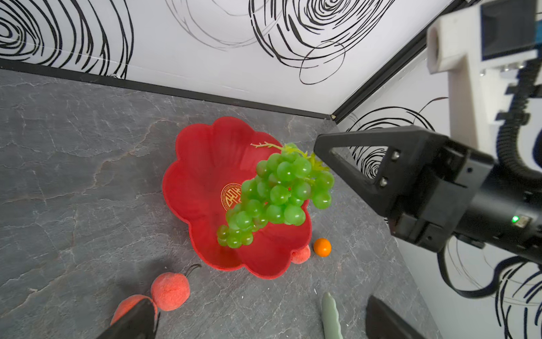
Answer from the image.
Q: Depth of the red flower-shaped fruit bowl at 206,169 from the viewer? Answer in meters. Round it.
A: 0.38 meters
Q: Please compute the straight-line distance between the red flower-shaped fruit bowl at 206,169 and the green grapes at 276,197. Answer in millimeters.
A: 214 millimeters
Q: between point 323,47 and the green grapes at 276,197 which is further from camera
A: point 323,47
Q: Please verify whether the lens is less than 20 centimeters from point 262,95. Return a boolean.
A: false
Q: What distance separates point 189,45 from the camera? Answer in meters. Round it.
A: 0.41 meters
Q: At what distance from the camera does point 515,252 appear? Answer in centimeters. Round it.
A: 16 centimeters
